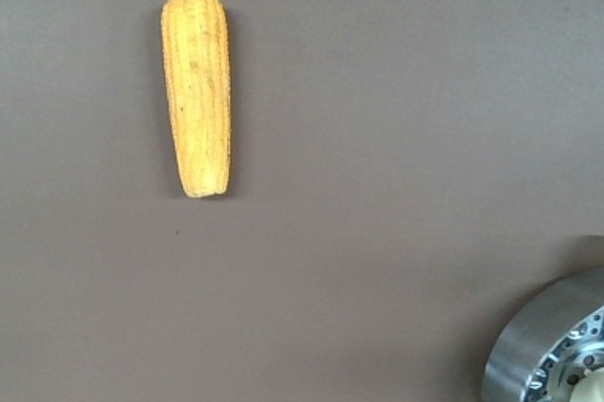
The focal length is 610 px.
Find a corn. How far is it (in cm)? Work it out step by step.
Position in the image: (196, 41)
Edges: (168, 97), (229, 92)
Apparent size = √((229 − 168)² + (97 − 92)²) = 61 px
Actual size ≈ 4.8 cm
Depth = focal length × actual size ÷ apparent size = 610 × 4.8 ÷ 61 = 48.0 cm
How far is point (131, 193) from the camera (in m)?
0.54
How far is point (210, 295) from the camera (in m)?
0.56
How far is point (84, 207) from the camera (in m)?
0.54
